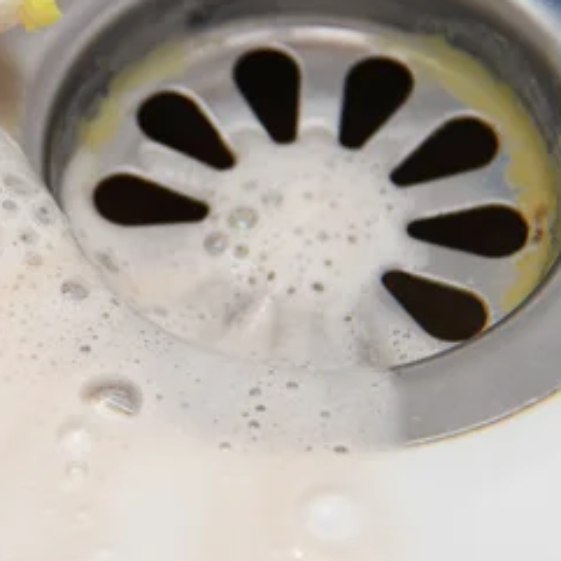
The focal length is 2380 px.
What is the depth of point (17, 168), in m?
0.19
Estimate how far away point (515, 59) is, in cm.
20.1
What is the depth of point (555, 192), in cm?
19.8
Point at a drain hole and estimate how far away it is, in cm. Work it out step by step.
Pixel: (476, 231)
Opposite edges: (410, 229), (529, 231)
Size in pixels = √((529 − 410)² + (231 − 229)²) = 119 px
Physical size ≈ 1.0 cm
Distance from the camera = focal length × physical size ÷ size in pixels = 2380 × 1.0 ÷ 119 = 20.0 cm
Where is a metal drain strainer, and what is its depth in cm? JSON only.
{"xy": [361, 126], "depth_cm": 21.0}
